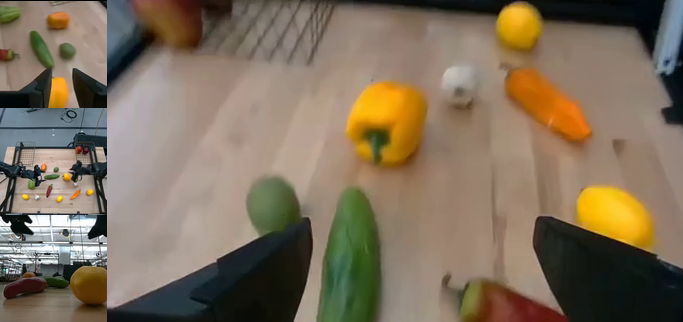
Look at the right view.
Please report the distance between the fingertips and the cucumber located at (348, 271). 16.7 centimeters
